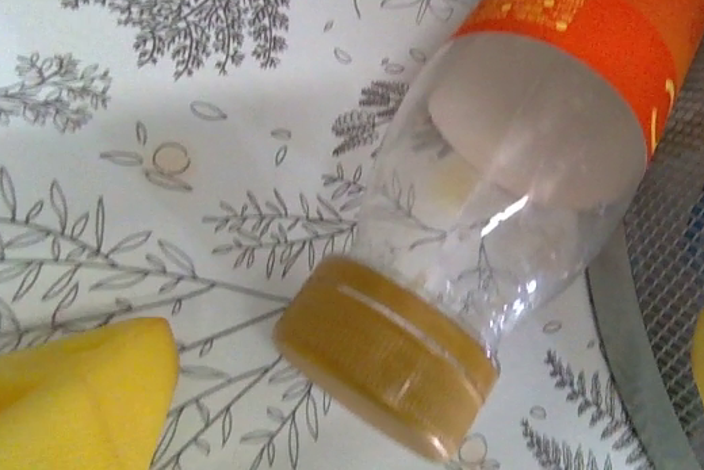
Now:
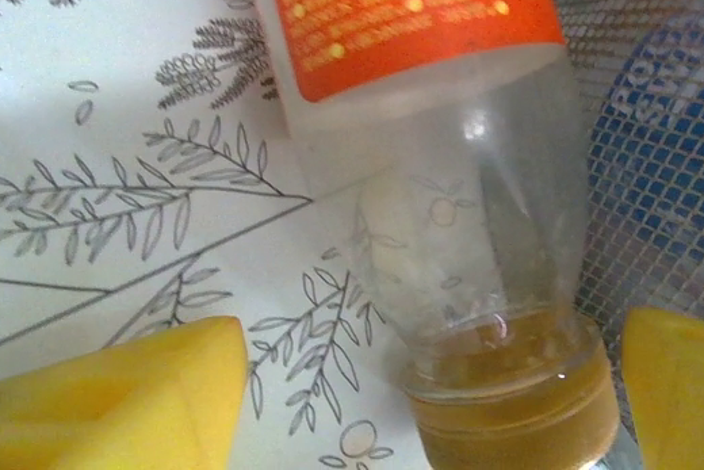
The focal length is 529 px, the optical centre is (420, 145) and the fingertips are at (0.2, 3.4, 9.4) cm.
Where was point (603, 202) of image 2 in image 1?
[701, 270]
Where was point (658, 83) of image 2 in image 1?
out of view
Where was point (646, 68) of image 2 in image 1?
out of view
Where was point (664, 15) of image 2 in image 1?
out of view
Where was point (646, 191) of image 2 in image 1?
out of view
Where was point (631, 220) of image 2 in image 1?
out of view
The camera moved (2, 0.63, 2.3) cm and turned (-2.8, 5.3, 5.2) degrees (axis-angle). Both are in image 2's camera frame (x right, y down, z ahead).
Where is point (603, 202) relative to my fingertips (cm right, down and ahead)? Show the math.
In image 1: (701, 270)
Lens distortion: small
With the camera's turn undone = (701, 270) rotated by (2.8, -5.3, -5.2) degrees = (647, 216)
Disparity in x = 647 - 603 = 44 px
Pixels from centre = 647 - 420 = 227 px
Depth = (focal length × move right - pixels from centre × move ahead) / disparity = (529 × 2 - 227 × 2.3) / 44 = (1058 - 522.1) / 44 = 535.9 / 44 = 12.2 cm
Right of the camera = (x - centre x) × depth / focal length = (603 - 420) × 12.2 / 529 = 4.2 cm
Down from the camera = (y - centre y) × depth / focal length = (202 - 145) × 12.2 / 529 = 1.3 cm
Offset = (right, down, depth) - fingertips = (4.2, 1.3, 12.2) - (0.2, 3.4, 9.4) = (4.0, -2.1, 2.8) cm
Would the fingertips close on that exact spot? no
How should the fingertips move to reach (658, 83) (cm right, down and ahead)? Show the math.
In image 1: out of view, so can't triangulate
Estimated depth ≈ 10.7 cm
Right of the camera = (x - centre x) × depth / focal length = (658 - 420) × 10.7 / 529 = 4.8 cm
Down from the camera = (y - centre y) × depth / focal length = (83 - 145) × 10.7 / 529 = -1.3 cm
Offset = (right, down, depth) - fingertips = (4.8, -1.3, 10.7) - (0.2, 3.4, 9.4) = (4.6, -4.7, 1.3) cm
Would the fingertips close on that exact spot? no
